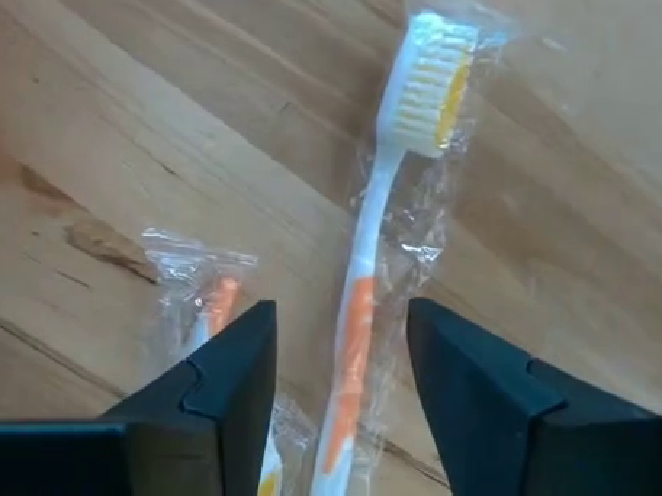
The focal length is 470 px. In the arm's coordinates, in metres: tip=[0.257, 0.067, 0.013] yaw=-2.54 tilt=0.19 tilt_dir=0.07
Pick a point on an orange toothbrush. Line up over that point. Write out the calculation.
Orange toothbrush: at (356, 322)
Spot straight below the gripper: (357, 282)
Offset right in the picture ≈ 0.000 m
Offset up in the picture ≈ -0.012 m
Picture right, in the arm's axes = (cos(yaw), sin(yaw)) = (cos(-2.54), sin(-2.54)) = (-0.824, -0.566)
Picture up, in the arm's axes = (-sin(yaw), cos(yaw)) = (0.566, -0.824)
Move = offset right × picture right + offset up × picture up = 0.000 × (-0.824, -0.566) + (-0.012) × (0.566, -0.824) = (-0.007, 0.010) m
Goal = tip + move = (0.257, 0.067) + (-0.007, 0.010) = (0.250, 0.077) m
Length of the move = √((-0.007)² + 0.010²) = 0.012 m
Lined up before the move (within 0.02 m)? 0.012 < 0.02, so yes
